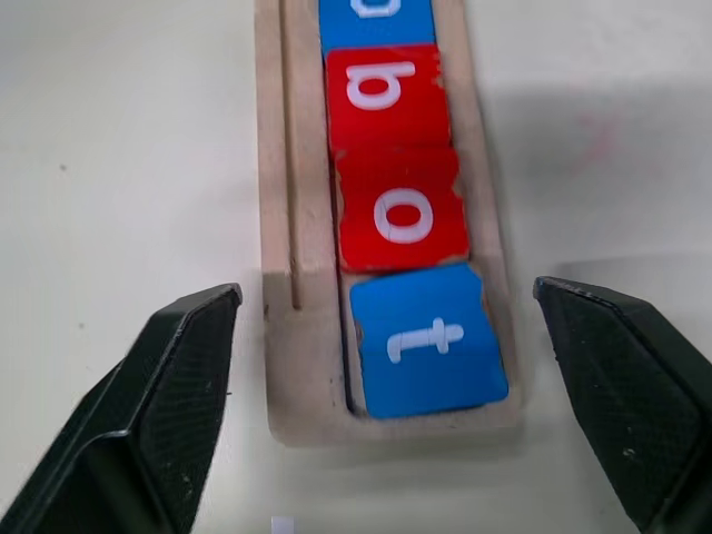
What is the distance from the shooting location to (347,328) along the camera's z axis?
113 millimetres

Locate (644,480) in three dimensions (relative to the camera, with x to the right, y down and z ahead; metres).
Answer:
(0.046, 0.034, 0.068)

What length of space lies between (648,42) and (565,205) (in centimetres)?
7.1

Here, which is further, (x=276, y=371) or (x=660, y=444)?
(x=276, y=371)

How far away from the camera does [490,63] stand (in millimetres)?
142

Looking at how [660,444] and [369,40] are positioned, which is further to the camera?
[369,40]

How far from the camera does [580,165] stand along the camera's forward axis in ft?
0.44

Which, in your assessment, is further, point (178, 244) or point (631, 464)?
point (178, 244)

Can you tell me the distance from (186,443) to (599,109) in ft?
0.49

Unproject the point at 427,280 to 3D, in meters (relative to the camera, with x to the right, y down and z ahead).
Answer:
(0.019, 0.004, 0.107)

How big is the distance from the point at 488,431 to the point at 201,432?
0.231ft

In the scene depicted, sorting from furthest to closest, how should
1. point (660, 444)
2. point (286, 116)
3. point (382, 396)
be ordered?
1. point (286, 116)
2. point (382, 396)
3. point (660, 444)

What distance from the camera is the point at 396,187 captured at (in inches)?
4.50

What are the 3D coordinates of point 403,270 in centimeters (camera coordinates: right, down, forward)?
(1.3, 0.1, 10.9)

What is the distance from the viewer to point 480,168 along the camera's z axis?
0.13 metres

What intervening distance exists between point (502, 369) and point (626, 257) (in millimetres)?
58

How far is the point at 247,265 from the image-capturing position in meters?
0.13

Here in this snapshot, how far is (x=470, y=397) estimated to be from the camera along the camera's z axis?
0.10m

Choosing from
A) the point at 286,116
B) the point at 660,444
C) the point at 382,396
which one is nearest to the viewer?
the point at 660,444

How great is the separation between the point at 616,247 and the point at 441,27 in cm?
8.7

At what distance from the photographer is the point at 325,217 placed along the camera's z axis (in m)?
0.12

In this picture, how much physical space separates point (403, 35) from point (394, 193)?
51 millimetres

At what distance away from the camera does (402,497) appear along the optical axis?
0.356 feet
